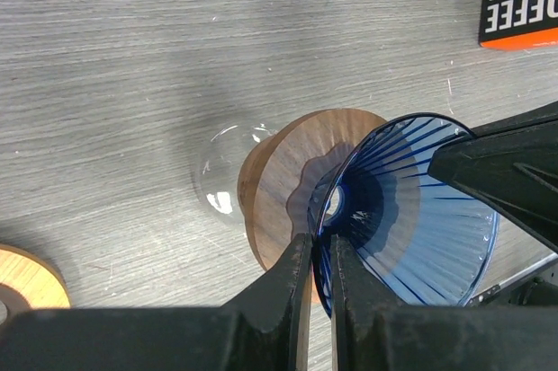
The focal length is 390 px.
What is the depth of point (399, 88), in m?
0.38
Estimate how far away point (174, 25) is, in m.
0.27
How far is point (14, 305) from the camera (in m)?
0.23
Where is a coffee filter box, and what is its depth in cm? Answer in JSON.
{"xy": [554, 7], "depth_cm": 35.4}
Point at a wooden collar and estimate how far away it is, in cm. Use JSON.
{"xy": [289, 169], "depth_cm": 17.5}
